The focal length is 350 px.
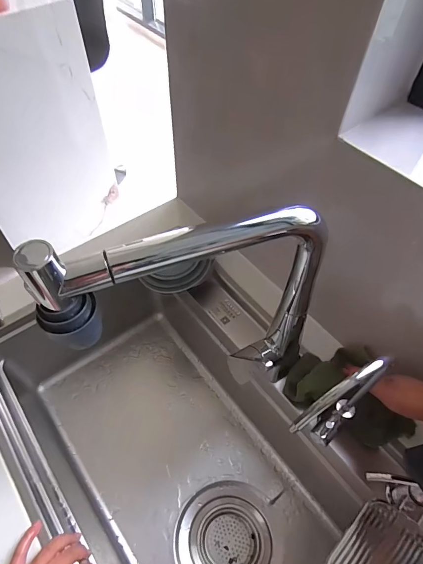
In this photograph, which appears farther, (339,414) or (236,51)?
(236,51)

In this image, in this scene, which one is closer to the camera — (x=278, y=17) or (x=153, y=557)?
(x=153, y=557)

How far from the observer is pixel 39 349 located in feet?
2.213

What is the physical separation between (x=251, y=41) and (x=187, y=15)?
0.111 metres

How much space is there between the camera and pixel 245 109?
686mm

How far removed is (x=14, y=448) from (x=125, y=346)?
0.336 metres

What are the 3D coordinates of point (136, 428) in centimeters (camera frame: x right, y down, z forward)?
(-15.4, 30.3, 67.1)

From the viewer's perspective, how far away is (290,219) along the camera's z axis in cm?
33.6

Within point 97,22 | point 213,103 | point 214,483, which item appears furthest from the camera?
point 97,22

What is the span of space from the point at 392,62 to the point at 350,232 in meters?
0.286

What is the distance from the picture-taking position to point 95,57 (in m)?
1.743

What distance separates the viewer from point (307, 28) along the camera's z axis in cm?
61.6

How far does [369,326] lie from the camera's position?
639mm

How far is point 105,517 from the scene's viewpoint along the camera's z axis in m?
0.555

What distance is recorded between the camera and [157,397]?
0.710m

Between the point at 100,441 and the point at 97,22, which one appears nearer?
the point at 100,441

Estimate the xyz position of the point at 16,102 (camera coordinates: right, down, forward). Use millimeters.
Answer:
(-728, -642, 1376)

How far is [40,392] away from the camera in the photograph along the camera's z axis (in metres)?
0.696

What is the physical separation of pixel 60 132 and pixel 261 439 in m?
1.489

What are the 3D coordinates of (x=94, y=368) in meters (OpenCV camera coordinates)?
(-0.261, 0.198, 0.742)

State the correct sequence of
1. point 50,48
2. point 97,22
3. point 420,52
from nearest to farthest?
point 420,52 < point 50,48 < point 97,22

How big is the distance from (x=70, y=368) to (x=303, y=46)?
72.7 cm

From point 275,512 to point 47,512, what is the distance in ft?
1.292
